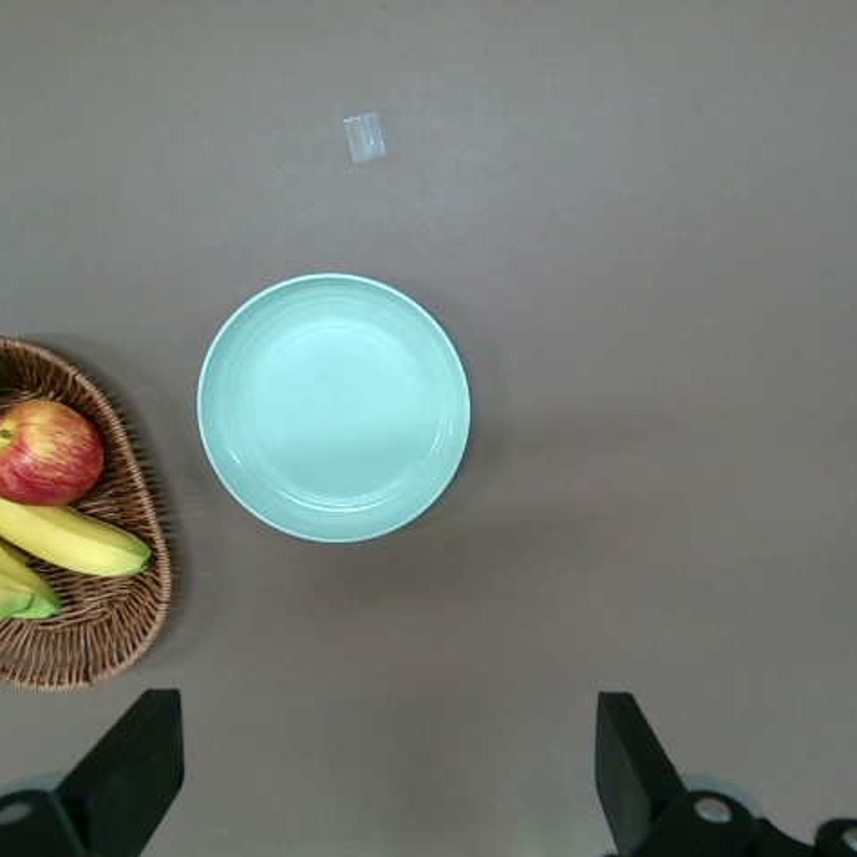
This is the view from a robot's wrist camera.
The gripper must shift which way to line up with the red-yellow apple, left or right?
left
Relative to my fingertips, how far to the side is the pale mint-green plate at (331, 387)?
68 mm to the left
How far is the red-yellow apple from where the picture was taken?
approx. 462 mm
